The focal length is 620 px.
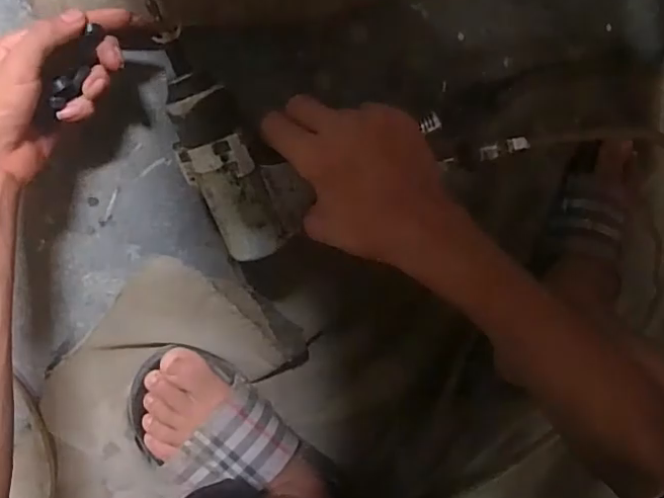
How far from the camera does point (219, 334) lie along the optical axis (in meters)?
0.481

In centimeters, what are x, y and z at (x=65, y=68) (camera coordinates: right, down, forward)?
(-16.6, -11.6, 35.6)

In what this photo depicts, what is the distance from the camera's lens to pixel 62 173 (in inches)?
17.05

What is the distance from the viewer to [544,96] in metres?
0.512

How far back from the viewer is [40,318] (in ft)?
1.512

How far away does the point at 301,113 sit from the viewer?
1.257 feet

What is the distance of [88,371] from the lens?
1.560ft

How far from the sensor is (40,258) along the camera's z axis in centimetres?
44.7

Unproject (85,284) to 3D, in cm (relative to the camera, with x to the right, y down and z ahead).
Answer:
(-19.4, 3.0, 46.5)

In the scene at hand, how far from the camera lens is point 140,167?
1.472ft

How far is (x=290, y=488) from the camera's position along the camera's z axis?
18.31 inches
